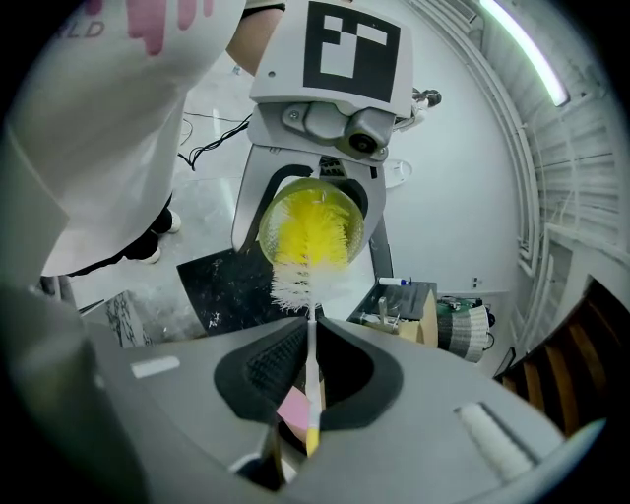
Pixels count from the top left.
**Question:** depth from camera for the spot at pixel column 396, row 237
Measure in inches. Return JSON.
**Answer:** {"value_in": 87.2}

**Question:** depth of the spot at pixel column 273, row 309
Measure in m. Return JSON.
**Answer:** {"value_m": 0.309}

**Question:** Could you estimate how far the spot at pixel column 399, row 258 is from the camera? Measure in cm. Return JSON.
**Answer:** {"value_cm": 226.8}

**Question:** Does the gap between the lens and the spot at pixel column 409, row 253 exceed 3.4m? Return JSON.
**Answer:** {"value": false}

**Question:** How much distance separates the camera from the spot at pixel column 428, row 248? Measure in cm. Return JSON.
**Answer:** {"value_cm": 195.9}

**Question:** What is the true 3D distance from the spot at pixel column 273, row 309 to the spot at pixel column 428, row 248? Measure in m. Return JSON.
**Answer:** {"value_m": 2.462}

